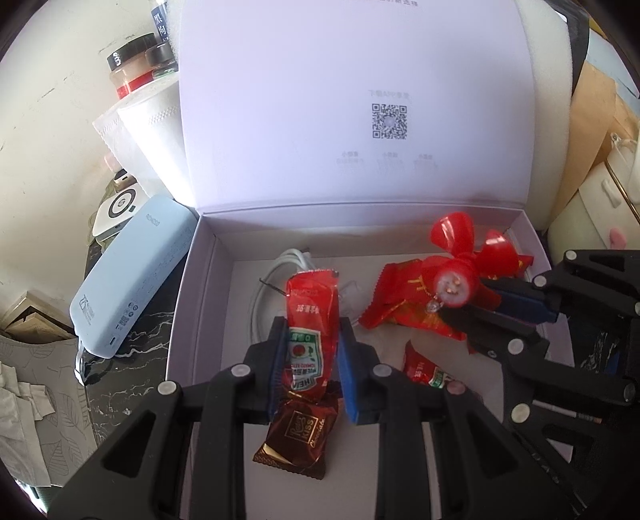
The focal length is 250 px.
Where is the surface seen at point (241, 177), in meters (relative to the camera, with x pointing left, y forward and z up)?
(0.038, 0.124, 0.043)

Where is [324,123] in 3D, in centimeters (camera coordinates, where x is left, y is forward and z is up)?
(-0.6, 10.9, 6.6)

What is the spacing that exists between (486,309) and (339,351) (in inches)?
2.84

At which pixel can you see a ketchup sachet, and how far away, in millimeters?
[310, 343], 108 millimeters

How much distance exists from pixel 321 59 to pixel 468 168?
0.102 meters

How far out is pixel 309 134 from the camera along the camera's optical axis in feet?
0.369

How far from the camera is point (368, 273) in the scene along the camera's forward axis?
17.0 cm

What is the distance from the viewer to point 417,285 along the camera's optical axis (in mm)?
129

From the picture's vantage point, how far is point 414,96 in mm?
99

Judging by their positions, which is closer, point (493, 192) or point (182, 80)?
point (182, 80)

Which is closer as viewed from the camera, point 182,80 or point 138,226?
point 182,80

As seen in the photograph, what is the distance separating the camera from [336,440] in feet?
0.382

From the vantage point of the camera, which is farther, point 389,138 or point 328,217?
point 328,217

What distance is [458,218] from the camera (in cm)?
9.4

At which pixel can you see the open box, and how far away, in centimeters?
[208, 256], 14.3 centimeters

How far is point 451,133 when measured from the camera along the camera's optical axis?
0.354 ft

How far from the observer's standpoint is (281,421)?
11.3cm

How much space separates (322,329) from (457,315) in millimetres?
63
